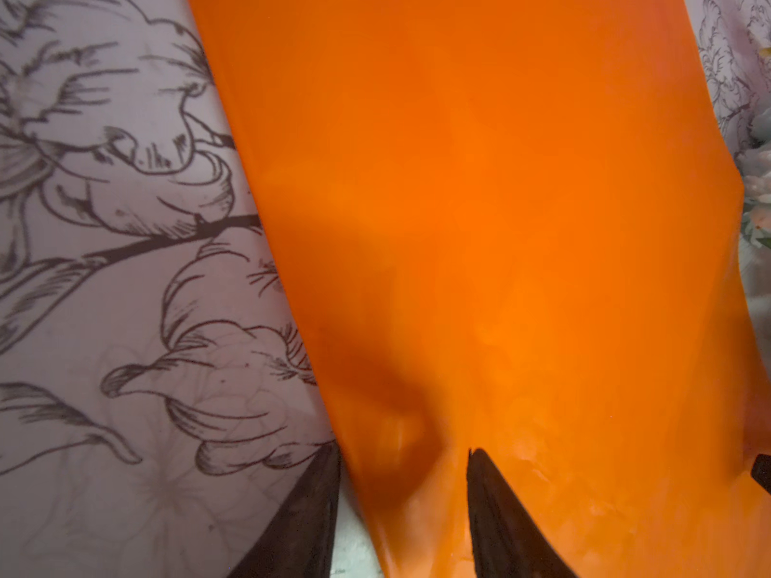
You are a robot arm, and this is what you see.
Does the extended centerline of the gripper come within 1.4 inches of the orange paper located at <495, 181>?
No
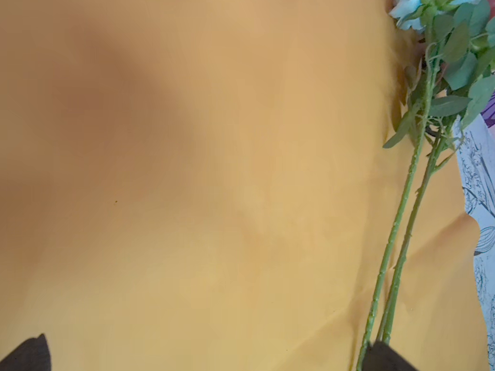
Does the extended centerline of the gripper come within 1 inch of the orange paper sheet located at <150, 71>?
No
